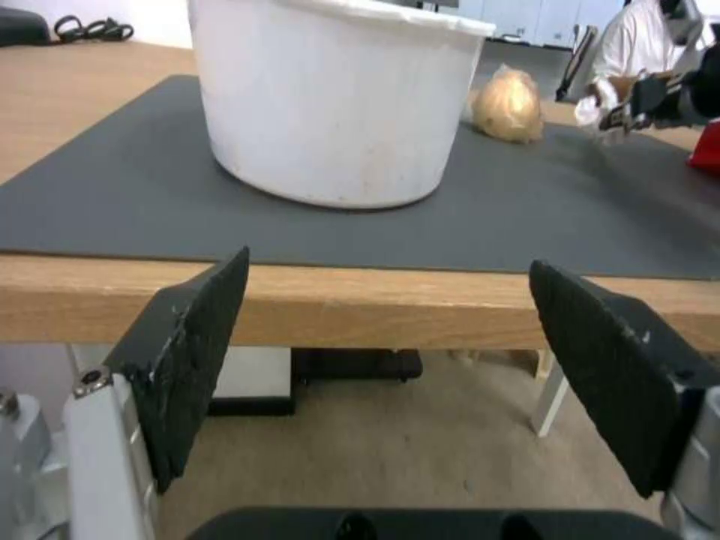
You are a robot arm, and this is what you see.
Estimate the distance between the camera and the spot at pixel 84,471.
Answer:
60 millimetres
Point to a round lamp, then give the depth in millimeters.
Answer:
I can't spot any round lamp.
